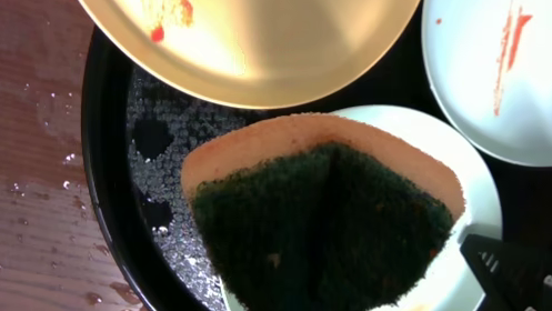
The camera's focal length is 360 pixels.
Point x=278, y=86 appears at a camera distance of 20.5 centimetres.
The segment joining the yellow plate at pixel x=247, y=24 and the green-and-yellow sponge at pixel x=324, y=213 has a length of 15.2 centimetres.
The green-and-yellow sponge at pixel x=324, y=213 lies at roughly 6.9 centimetres from the camera.
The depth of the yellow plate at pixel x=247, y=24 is 19.5 centimetres.
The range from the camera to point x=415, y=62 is 22.1 centimetres.
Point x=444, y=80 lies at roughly 21.7 centimetres from the camera.
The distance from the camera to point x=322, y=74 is 20.6 centimetres.
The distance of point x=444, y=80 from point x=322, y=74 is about 7.9 centimetres.
